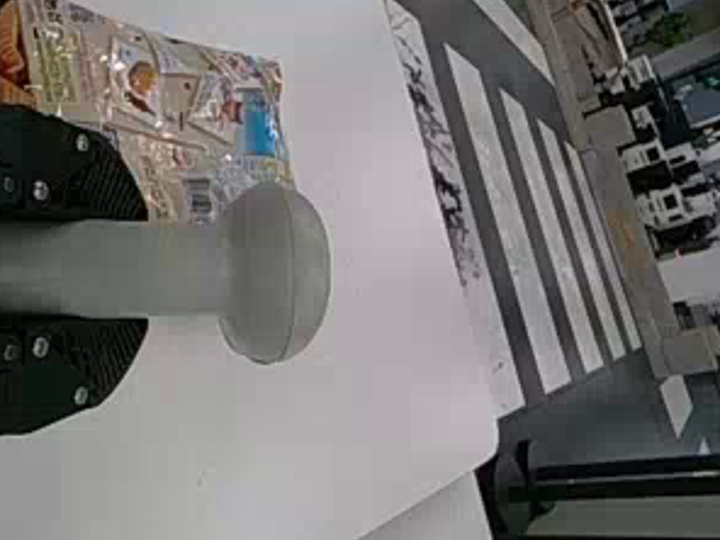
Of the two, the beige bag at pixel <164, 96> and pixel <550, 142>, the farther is pixel <550, 142>.
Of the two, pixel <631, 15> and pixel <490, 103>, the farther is pixel <631, 15>.
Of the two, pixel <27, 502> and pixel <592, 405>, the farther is pixel <592, 405>.
